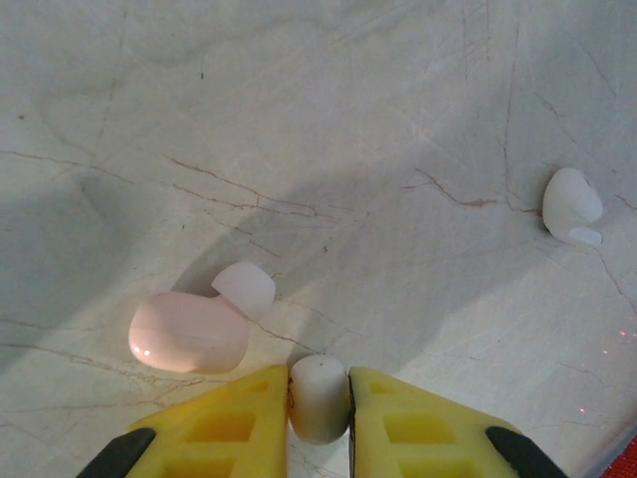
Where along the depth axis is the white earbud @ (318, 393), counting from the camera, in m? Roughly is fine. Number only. 0.08
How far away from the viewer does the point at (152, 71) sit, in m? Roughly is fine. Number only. 0.06
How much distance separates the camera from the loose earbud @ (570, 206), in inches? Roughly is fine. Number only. 4
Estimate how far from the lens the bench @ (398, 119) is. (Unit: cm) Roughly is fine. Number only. 9
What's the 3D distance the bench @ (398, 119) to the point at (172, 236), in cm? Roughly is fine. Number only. 5
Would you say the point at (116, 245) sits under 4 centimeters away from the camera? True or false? false
